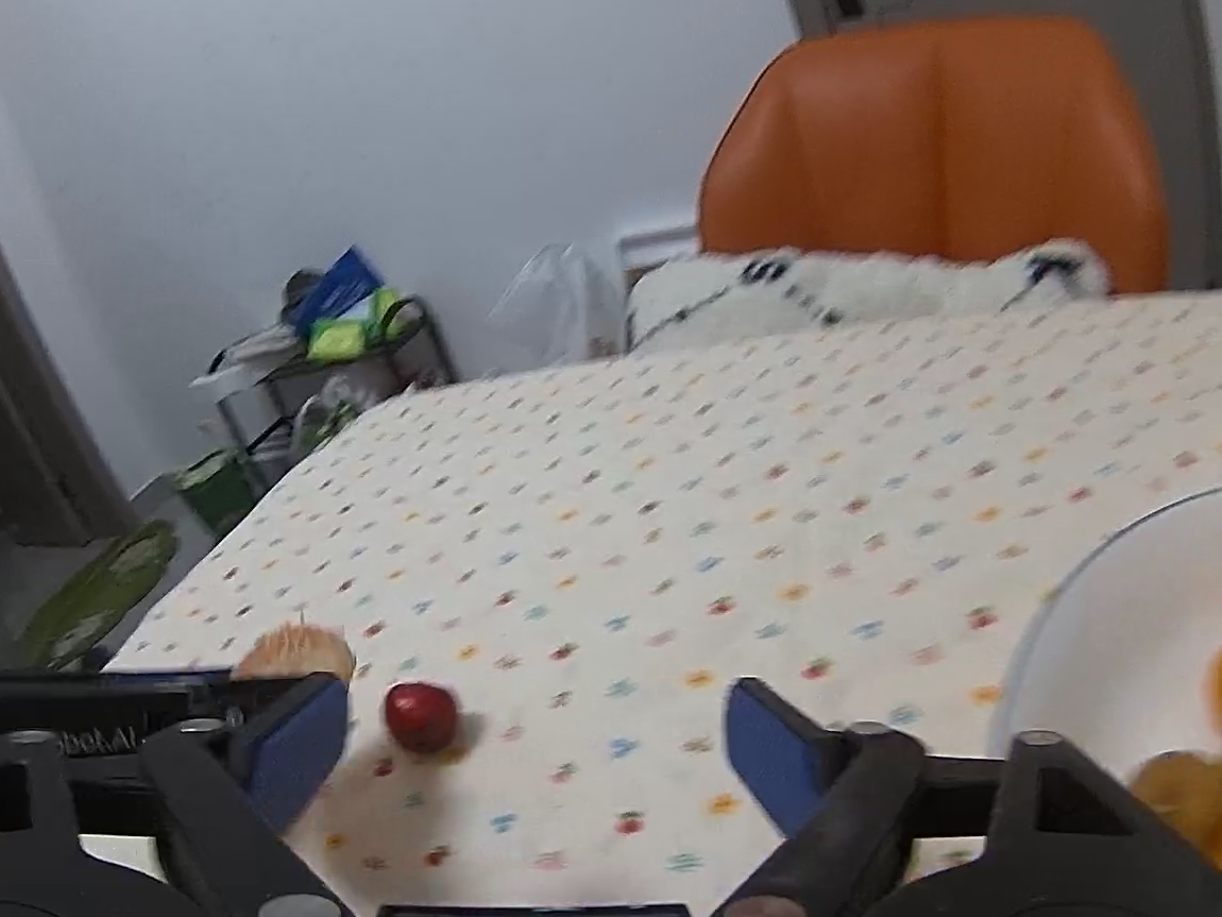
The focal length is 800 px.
Should a rope on the glossy red cherry located at [422, 716] be pulled rightwards to centre it in the frame?
yes
If this picture were projected onto a screen, which side would the white plate located at [1150, 562] be on for the audience in front: right or left?
right
